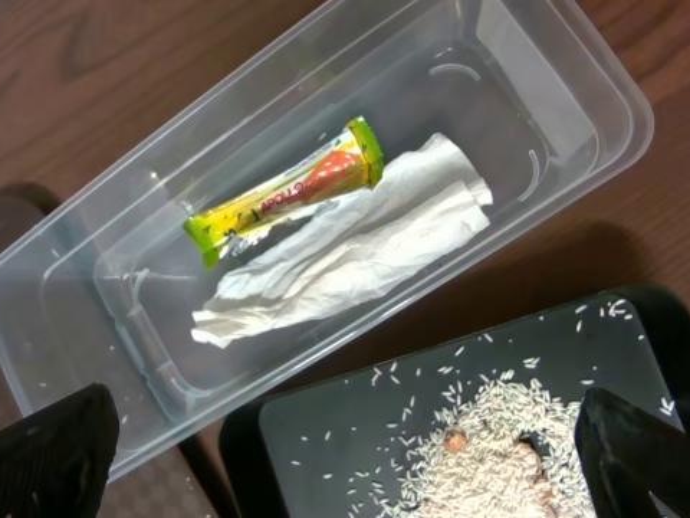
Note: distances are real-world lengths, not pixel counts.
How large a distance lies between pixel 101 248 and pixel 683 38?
39.0cm

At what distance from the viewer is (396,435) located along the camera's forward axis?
0.30m

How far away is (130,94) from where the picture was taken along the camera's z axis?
35.0 centimetres

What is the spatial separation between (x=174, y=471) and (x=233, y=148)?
0.23 meters

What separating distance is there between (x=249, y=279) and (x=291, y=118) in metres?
0.11

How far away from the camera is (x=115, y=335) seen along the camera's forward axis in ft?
1.11

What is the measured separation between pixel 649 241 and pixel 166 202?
31.0 cm

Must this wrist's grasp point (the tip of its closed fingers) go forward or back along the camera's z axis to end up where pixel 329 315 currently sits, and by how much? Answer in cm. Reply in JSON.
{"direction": "forward", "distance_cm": 19.6}

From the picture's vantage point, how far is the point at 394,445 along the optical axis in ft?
0.98

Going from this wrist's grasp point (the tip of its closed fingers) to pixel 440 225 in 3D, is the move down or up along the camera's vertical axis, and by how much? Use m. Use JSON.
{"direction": "up", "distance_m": 0.054}

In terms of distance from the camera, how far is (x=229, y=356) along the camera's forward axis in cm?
32.4

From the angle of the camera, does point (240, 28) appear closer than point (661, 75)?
No

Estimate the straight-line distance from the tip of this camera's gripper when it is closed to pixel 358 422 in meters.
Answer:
0.22

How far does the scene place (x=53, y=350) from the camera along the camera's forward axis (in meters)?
0.26

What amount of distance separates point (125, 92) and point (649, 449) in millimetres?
384

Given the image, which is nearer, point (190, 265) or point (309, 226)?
point (309, 226)

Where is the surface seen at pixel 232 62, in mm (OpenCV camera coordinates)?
(-81, -141, 333)

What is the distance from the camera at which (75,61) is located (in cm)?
36.1

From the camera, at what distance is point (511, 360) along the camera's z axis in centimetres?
28.5

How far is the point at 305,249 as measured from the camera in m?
0.30

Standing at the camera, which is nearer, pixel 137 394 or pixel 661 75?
pixel 661 75

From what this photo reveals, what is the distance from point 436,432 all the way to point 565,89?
208 millimetres

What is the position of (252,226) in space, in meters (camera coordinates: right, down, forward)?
(-0.059, -0.020, 0.295)

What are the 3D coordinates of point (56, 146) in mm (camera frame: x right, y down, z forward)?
(-228, -89, 363)

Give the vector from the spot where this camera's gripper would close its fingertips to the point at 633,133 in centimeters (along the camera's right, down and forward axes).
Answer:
(11.2, -8.3, 8.4)
